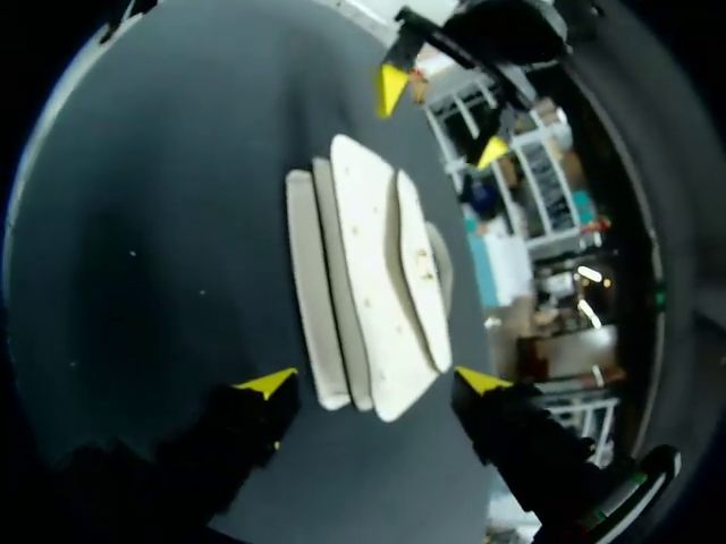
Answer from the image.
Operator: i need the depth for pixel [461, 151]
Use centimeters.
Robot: 328.1 cm
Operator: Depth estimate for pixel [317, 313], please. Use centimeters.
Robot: 17.2 cm
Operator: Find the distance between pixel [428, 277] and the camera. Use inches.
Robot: 8.1 in
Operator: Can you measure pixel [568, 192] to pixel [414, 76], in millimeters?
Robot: 2336 mm
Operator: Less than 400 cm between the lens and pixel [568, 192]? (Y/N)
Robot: Y
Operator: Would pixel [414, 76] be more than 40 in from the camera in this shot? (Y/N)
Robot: Y
